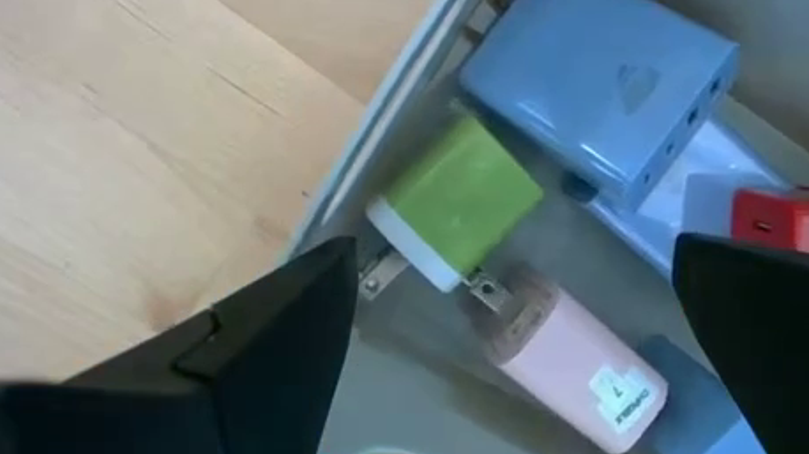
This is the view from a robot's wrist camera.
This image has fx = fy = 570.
how much left or right till im lined up with the blue block located at (596, 68)
(Unit: inches) Answer: 0.8 in right
Wrist camera view: which way, up or down, to aim the gripper at the blue block located at (596, 68)? Answer: up
If we only count the gripper's forward direction, how far is the blue block located at (596, 68) from the fingertips in inches? Answer: 1.8 in
